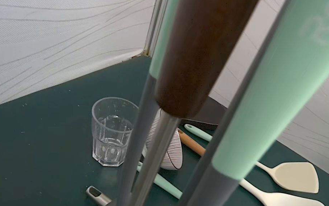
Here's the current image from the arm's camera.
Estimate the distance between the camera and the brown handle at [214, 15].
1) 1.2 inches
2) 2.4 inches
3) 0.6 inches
2)
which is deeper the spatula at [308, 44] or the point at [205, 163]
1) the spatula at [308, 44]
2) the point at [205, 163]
2)
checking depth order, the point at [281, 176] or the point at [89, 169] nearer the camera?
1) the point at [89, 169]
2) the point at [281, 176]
1)
